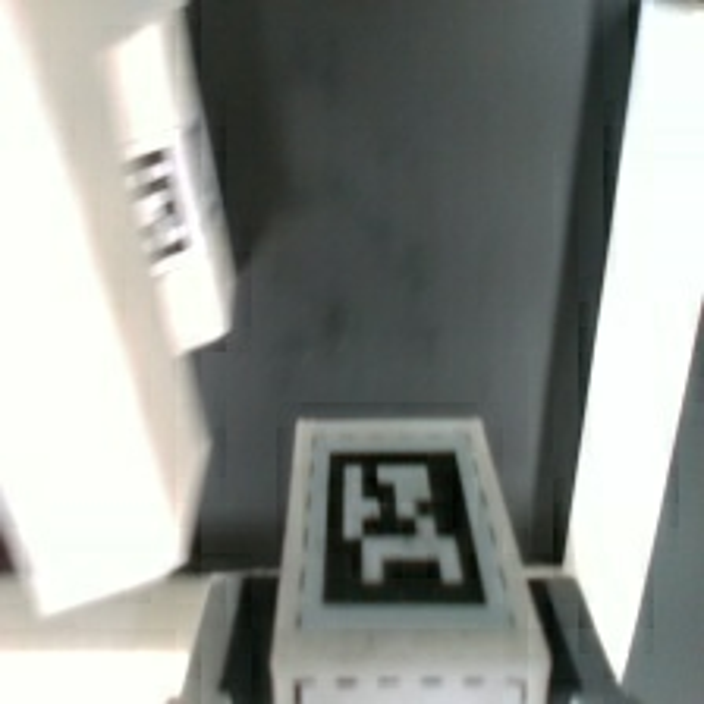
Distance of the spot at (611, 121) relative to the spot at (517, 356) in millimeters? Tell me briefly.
Estimated: 64 mm.
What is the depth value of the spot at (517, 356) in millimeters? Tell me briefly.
Estimated at 217 mm.
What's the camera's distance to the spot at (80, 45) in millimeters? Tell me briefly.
Looks like 107 mm.
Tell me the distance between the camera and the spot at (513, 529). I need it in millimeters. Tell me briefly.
The depth is 241 mm.
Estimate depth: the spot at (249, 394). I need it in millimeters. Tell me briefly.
214 mm.
